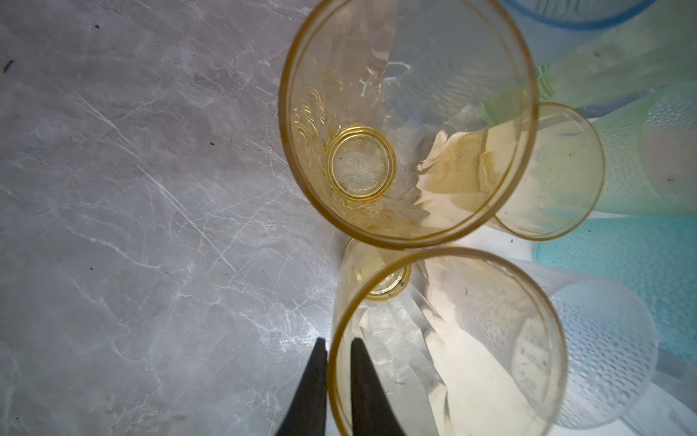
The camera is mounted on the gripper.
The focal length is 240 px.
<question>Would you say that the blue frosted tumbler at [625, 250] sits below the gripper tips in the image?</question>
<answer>No.</answer>
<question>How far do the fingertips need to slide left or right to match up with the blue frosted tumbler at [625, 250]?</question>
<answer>From here, 17.7 centimetres to the right.</answer>
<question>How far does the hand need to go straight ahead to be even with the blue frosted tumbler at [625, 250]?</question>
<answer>6.1 centimetres or so.</answer>
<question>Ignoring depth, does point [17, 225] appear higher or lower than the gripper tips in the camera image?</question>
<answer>In the camera image, point [17, 225] appears higher than the gripper tips.</answer>
